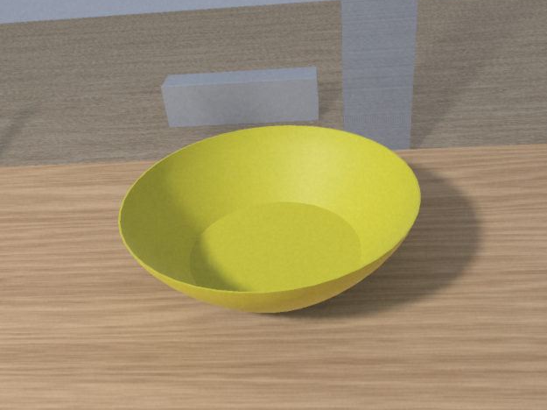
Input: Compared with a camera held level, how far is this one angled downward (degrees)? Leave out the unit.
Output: 34
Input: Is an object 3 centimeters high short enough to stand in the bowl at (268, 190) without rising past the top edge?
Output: Yes.
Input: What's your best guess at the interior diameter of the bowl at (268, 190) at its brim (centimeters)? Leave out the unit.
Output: 23
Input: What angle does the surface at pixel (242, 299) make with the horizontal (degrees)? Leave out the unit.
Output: 67
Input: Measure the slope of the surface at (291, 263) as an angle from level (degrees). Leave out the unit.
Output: 0
